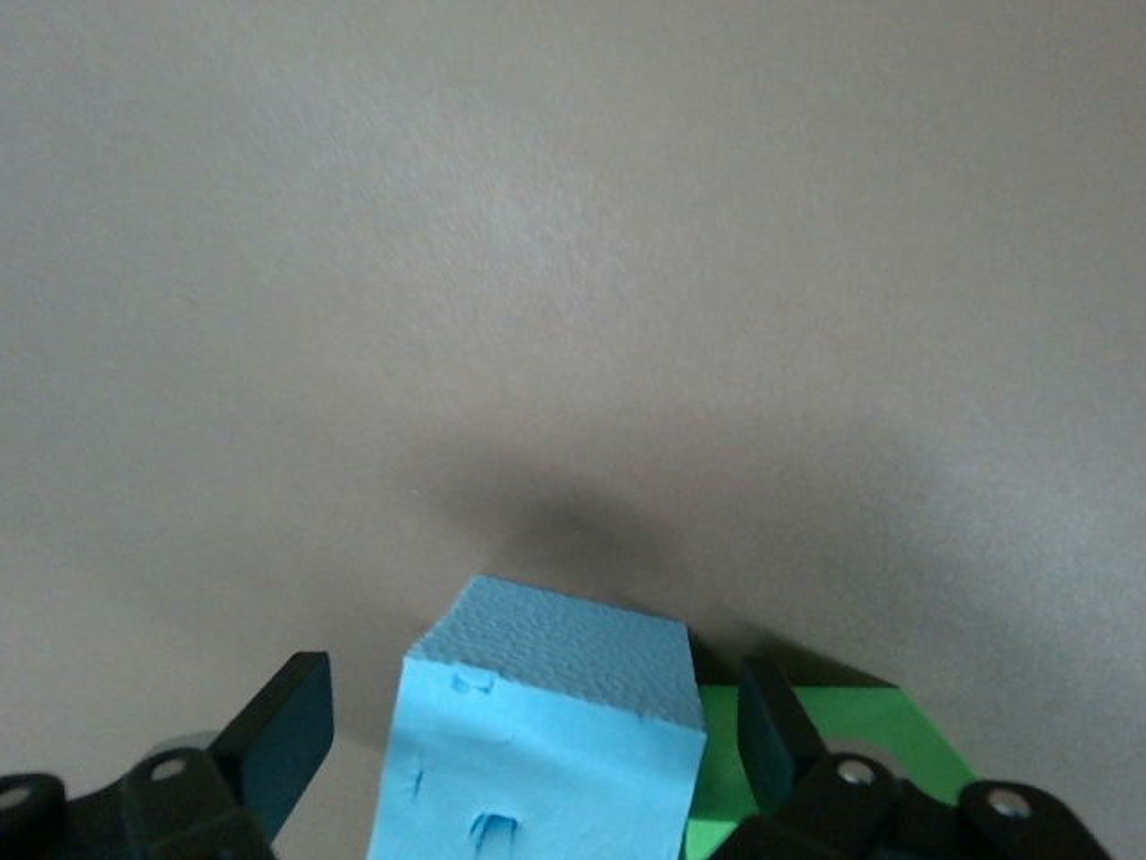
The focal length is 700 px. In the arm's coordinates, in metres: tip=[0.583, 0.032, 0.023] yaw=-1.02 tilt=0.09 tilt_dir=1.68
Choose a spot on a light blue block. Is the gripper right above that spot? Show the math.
Light blue block: at (539, 735)
Where the gripper would land: (535, 700)
Offset right in the picture ≈ 0.007 m
Offset up in the picture ≈ 0.009 m, after correcting for the viewing angle (in raw pixels, the point is below the landing spot)
Picture right, in the arm's axes = (cos(yaw), sin(yaw)) = (cos(-1.02), sin(-1.02)) = (0.523, -0.852)
Picture up, in the arm's axes = (-sin(yaw), cos(yaw)) = (0.852, 0.523)
Move = offset right × picture right + offset up × picture up = 0.007 × (0.523, -0.852) + 0.009 × (0.852, 0.523) = (0.011, -0.001) m
New position = tip + move = (0.583, 0.032) + (0.011, -0.001) = (0.594, 0.031) m
Distance to move = √(0.011² + (-0.001)²) = 0.011 m
Lined up (within 0.02 m)? 0.011 < 0.02, so yes
